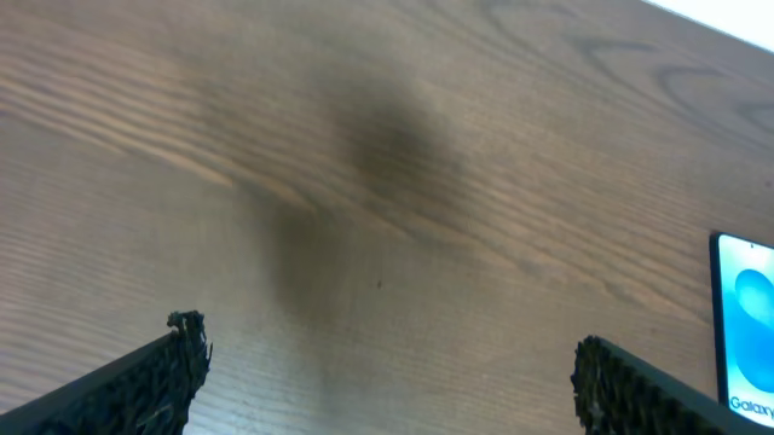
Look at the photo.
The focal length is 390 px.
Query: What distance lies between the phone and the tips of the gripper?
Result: 41.3 centimetres
